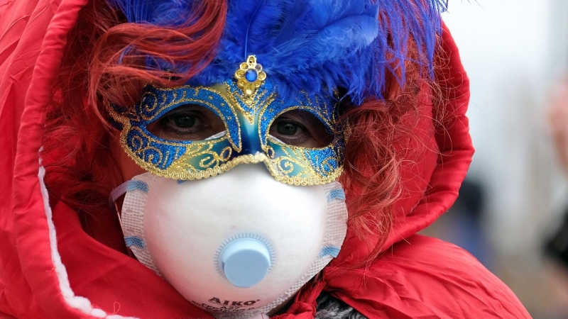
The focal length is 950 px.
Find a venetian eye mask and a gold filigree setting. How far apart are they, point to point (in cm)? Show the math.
Venetian eye mask: pixel (236, 135), depth ≈ 67.8 cm
Gold filigree setting: pixel (250, 76), depth ≈ 67.6 cm
Offset across the image ≈ 4.3 cm
Depth offset = 67.8 − 67.6 = 0.2 cm
Straight-line distance = √(offset across the image² + depth offset²) = √(4.3² + 0.2²) = 4.3 cm
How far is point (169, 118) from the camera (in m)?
0.700
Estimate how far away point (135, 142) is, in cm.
69.5
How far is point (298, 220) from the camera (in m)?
0.686
